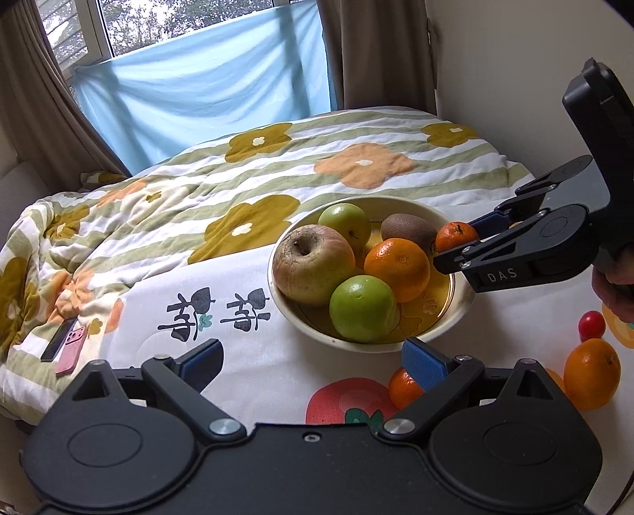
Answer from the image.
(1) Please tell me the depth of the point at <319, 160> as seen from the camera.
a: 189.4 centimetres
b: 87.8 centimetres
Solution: b: 87.8 centimetres
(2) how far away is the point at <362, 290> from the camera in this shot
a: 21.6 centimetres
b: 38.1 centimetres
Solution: a: 21.6 centimetres
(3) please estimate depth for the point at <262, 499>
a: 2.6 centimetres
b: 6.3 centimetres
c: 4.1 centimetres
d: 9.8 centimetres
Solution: c: 4.1 centimetres
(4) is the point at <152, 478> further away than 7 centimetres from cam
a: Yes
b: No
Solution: b: No
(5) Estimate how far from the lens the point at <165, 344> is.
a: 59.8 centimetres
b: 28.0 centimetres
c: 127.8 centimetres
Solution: b: 28.0 centimetres
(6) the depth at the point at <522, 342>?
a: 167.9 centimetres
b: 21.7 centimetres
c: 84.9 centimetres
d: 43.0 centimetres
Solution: b: 21.7 centimetres
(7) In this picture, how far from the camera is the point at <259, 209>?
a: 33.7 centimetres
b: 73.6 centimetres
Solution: b: 73.6 centimetres
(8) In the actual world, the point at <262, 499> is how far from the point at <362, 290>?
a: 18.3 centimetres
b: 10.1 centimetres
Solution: a: 18.3 centimetres
